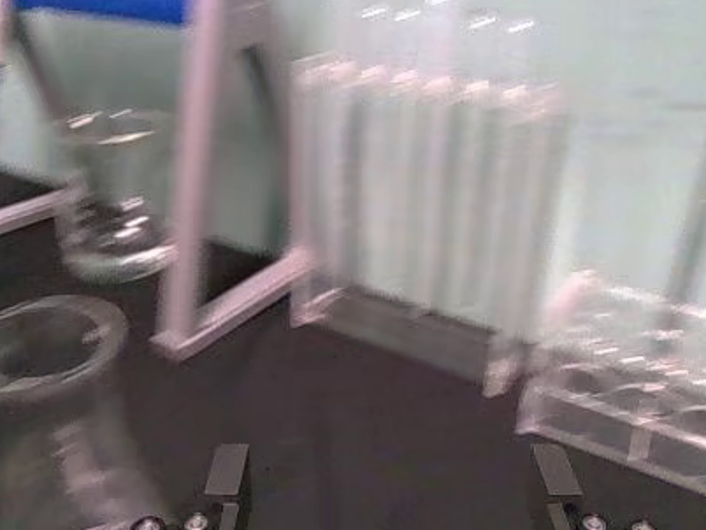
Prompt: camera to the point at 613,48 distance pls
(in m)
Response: Around 0.387 m.

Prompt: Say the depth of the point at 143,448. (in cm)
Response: It's 37.7 cm away.

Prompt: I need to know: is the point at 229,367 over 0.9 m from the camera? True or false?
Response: false

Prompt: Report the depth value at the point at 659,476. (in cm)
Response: Roughly 36.7 cm from the viewpoint.

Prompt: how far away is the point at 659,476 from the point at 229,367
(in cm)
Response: It's about 26.0 cm.

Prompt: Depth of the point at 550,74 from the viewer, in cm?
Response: 41.4 cm or so.

